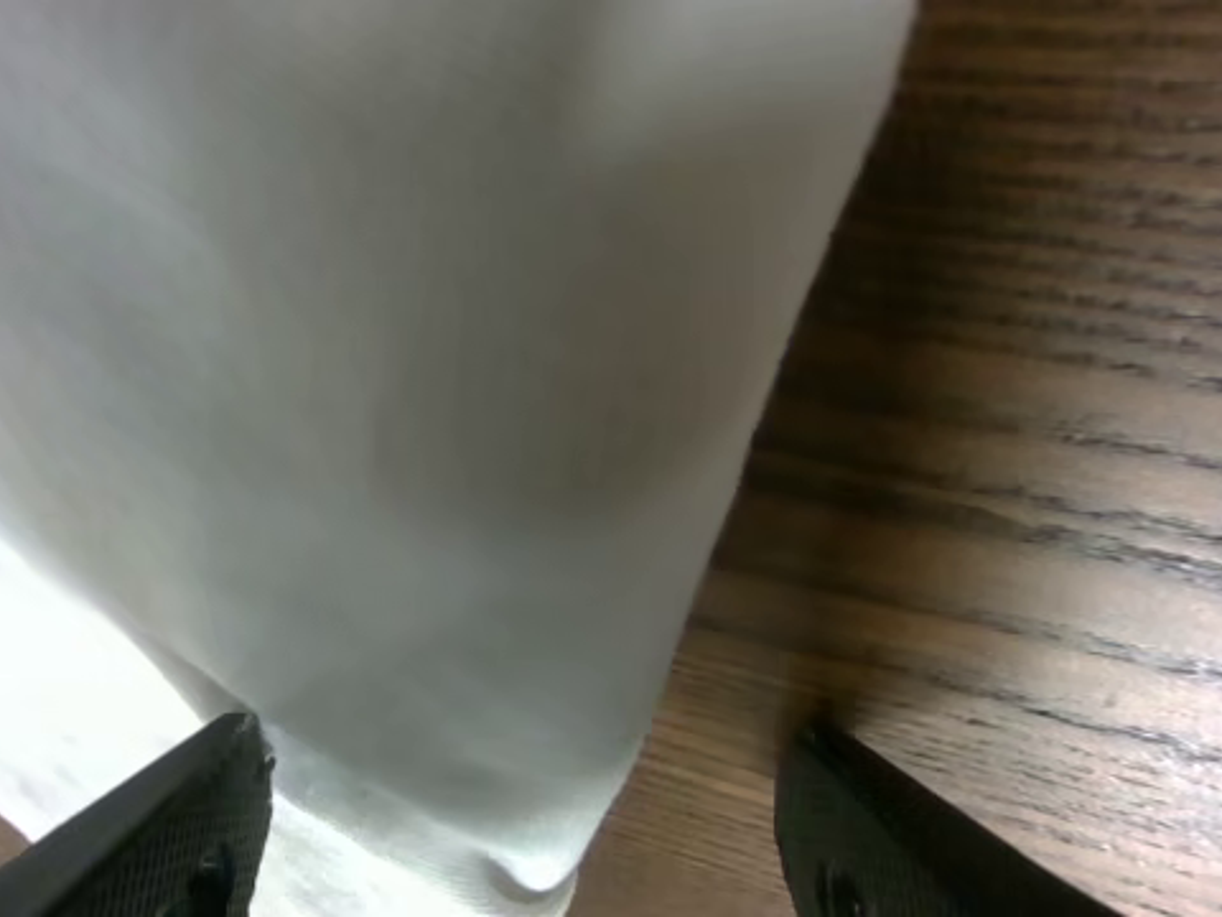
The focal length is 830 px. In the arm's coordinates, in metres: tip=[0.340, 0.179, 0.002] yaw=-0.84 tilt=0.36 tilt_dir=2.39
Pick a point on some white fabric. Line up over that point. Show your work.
White fabric: pixel (255, 304)
Going straight down, the gripper lands at: (551, 698)
Offset right in the image ≈ -0.035 m
Offset up in the image ≈ 0.048 m
Image right, in the arm's axes = (cos(yaw), sin(yaw)) = (cos(-0.84), sin(-0.84)) = (0.667, -0.745)
Image up, in the arm's axes = (-sin(yaw), cos(yaw)) = (0.745, 0.667)
Move = offset right × image right + offset up × image up = -0.035 × (0.667, -0.745) + 0.048 × (0.745, 0.667) = (0.012, 0.058) m
Target = tip + move = (0.340, 0.179) + (0.012, 0.058) = (0.352, 0.237) m
Length of the move = √(0.012² + 0.058²) = 0.059 m
Already lined up (within 0.02 m)? 0.059 ≥ 0.02, so no
